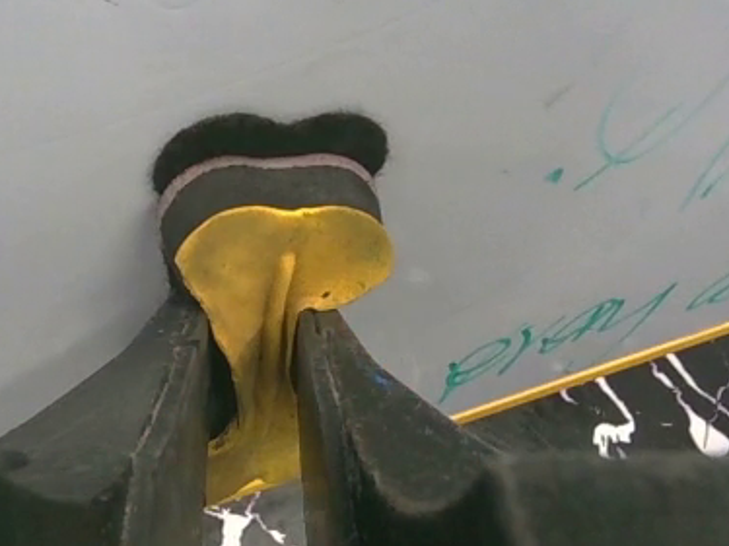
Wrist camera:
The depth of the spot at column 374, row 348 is 19.5 centimeters.
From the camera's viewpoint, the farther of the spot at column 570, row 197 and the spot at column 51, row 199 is the spot at column 570, row 197.
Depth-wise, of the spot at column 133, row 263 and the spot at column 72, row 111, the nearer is the spot at column 72, row 111.
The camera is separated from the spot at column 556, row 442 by 32.2 centimeters.
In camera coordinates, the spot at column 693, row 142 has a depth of 17.4 centimeters.
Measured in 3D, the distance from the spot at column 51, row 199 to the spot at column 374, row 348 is 9.3 centimeters.
